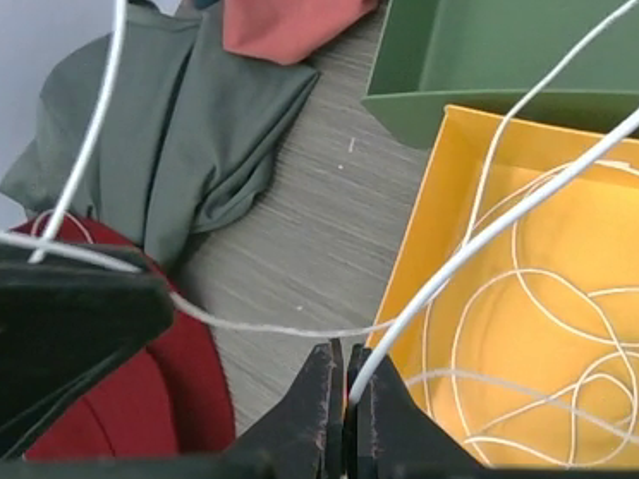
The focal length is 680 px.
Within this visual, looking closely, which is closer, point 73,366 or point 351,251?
point 73,366

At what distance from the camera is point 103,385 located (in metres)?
0.467

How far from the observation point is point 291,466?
79mm

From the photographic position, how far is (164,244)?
0.488 meters

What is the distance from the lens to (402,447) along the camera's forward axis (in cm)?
8.6

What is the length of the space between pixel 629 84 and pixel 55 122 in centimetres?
39.3

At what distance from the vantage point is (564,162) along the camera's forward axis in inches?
14.36

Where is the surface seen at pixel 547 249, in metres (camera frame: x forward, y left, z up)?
(0.376, -0.130, -0.006)

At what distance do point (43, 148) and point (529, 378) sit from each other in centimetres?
38.2

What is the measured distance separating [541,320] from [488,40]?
19.1cm

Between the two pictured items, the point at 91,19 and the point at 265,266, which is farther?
the point at 91,19

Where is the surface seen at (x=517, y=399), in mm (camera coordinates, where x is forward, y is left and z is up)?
(357, -109, -88)

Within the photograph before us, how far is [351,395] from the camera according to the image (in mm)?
110

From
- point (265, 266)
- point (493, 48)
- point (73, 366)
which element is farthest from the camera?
point (265, 266)

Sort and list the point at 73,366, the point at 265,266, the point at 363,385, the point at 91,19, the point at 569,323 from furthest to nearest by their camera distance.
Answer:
the point at 91,19
the point at 265,266
the point at 569,323
the point at 73,366
the point at 363,385

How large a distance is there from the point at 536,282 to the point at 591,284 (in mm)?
30

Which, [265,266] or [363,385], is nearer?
[363,385]

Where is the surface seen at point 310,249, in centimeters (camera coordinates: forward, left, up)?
(46.2, 0.6, -0.8)

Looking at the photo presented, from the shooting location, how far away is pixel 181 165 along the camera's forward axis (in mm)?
479

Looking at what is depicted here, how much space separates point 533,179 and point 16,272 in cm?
32.3

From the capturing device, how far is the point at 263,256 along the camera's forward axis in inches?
18.90

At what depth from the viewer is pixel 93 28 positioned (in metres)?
0.639

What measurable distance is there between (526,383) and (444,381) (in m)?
0.048
